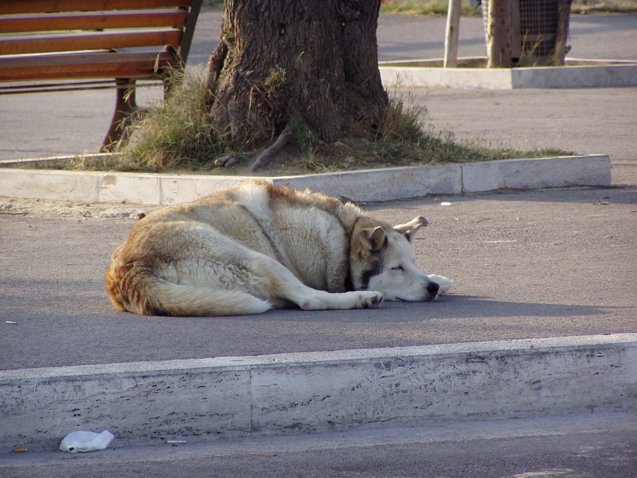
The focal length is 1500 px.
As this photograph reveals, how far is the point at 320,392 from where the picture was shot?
685 centimetres

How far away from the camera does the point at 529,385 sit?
7.16 meters

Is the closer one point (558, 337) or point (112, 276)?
point (558, 337)

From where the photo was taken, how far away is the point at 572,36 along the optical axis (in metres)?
53.3

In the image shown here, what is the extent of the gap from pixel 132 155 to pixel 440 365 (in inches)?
410

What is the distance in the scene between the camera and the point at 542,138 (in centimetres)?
2142

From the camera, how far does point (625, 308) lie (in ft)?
29.3

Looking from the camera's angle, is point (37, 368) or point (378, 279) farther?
point (378, 279)

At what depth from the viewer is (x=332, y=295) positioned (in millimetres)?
9461

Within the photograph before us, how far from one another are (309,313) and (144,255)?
3.65 feet

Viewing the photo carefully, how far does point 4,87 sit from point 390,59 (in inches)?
1031

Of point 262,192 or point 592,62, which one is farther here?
point 592,62

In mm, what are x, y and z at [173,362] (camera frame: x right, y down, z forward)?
(-668, 569, 6914)

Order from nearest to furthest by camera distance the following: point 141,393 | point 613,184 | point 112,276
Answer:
point 141,393
point 112,276
point 613,184

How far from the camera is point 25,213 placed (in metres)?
15.4

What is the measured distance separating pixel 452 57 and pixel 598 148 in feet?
47.4

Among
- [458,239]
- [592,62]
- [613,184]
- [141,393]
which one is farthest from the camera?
[592,62]

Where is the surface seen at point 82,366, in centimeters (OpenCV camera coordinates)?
(-109, 59, 689)

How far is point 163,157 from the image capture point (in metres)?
16.7

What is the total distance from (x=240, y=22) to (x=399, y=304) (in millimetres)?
7279

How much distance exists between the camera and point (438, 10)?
212 feet

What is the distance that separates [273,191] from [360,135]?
7.11m

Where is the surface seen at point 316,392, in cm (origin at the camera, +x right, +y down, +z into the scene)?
(-1, 70, 685)
